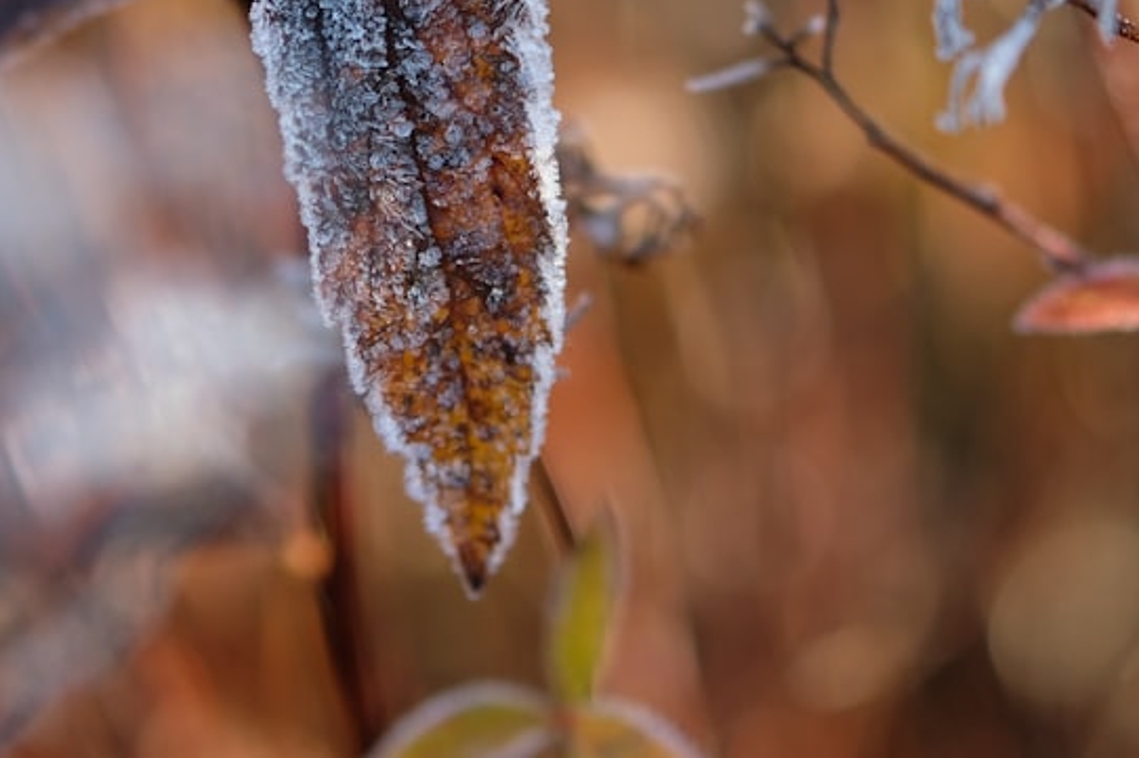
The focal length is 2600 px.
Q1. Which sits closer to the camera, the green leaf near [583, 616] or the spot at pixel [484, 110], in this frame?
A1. The spot at pixel [484, 110]

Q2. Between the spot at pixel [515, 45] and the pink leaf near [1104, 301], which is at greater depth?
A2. The pink leaf near [1104, 301]

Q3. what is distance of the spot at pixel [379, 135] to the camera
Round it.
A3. 16 cm

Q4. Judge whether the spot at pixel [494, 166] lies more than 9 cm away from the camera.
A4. Yes

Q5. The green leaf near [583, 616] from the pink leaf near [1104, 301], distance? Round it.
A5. 5 cm

